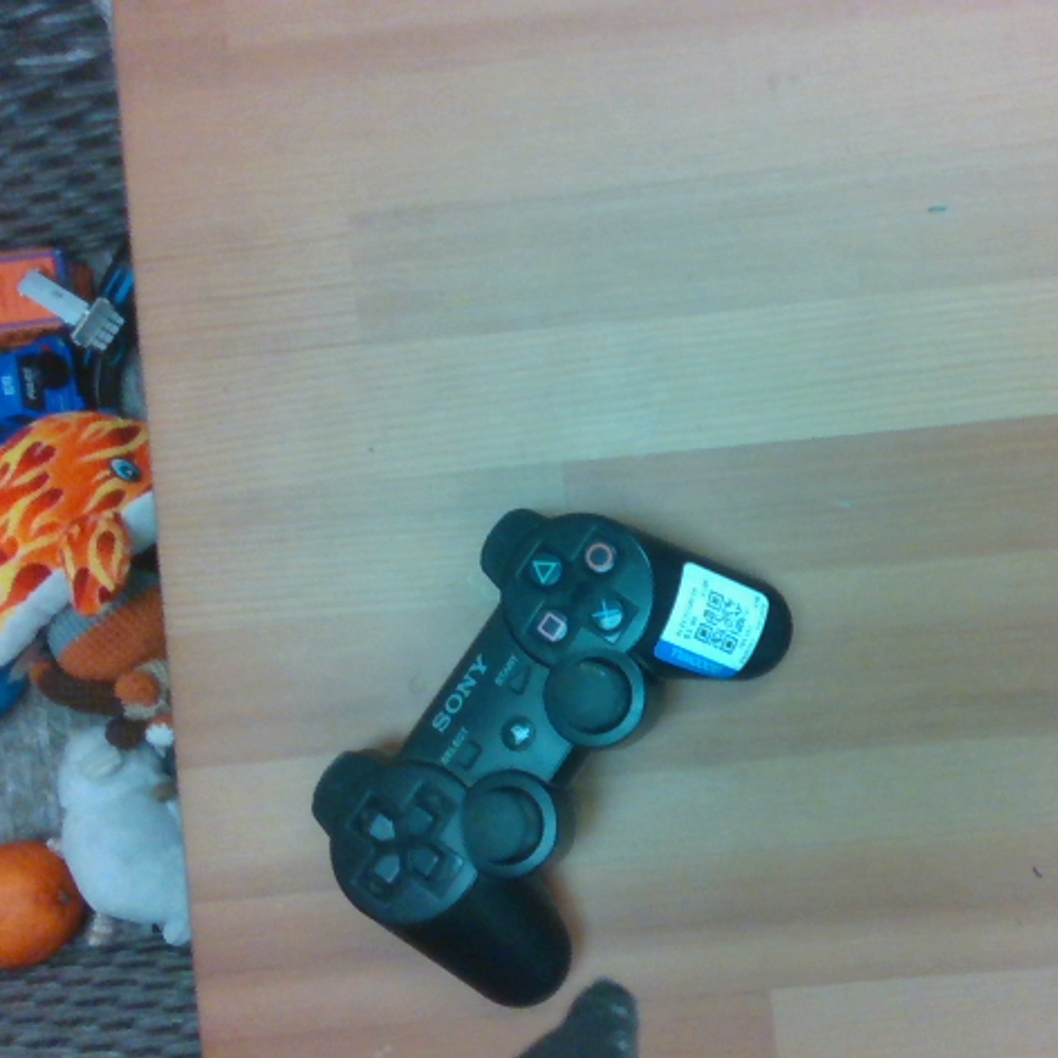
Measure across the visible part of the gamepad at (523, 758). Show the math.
Real span ≈ 13.2 cm
Edges: (403, 937), (669, 543)
Apparent span = sqrt((669 - 403)^2 + (937 - 543)^2) = 475 px
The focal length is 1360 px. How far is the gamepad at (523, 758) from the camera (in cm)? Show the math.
Distance from the camera = focal length * real span / apparent span = 1360 * 13.2 / 475 = 37.8 cm
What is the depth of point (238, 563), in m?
0.432
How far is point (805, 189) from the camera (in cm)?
43.0
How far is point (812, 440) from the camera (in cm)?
42.7
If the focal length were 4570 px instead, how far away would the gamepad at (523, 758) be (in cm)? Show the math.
Distance from the camera = focal length * real span / apparent span = 4570 * 13.2 / 475 = 127.0 cm
